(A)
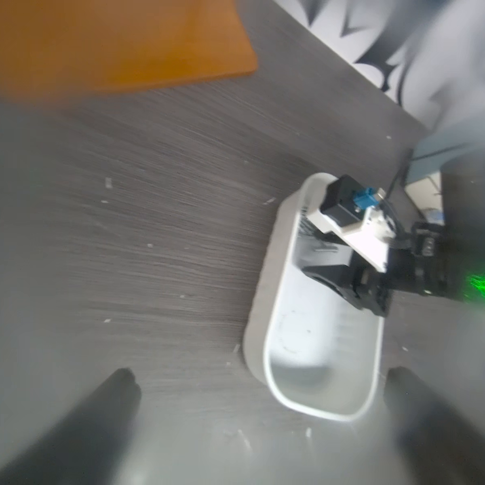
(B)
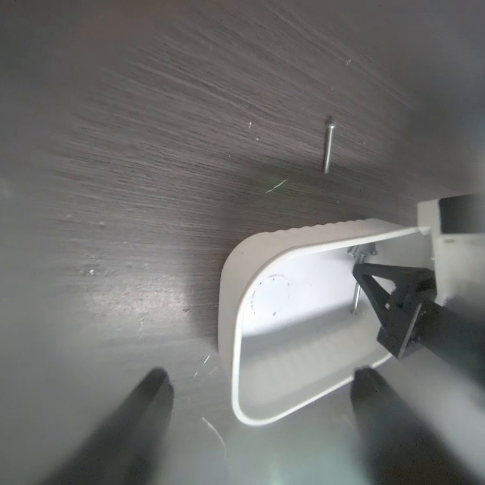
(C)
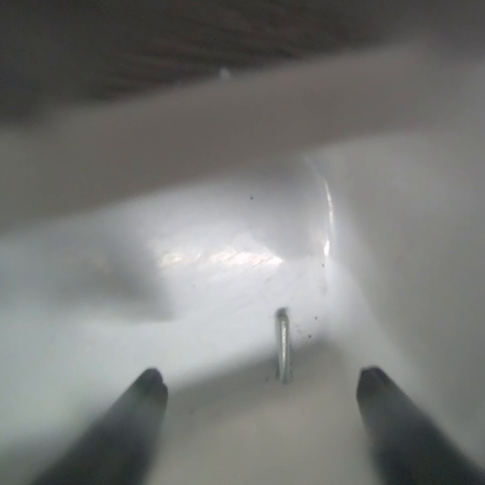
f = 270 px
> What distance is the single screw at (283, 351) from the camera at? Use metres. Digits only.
0.136
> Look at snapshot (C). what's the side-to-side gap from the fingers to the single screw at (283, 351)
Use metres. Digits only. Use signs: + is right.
0.015
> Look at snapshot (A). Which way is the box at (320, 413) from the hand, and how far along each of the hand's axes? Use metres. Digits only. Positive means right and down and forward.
0.066, 0.180, 0.104
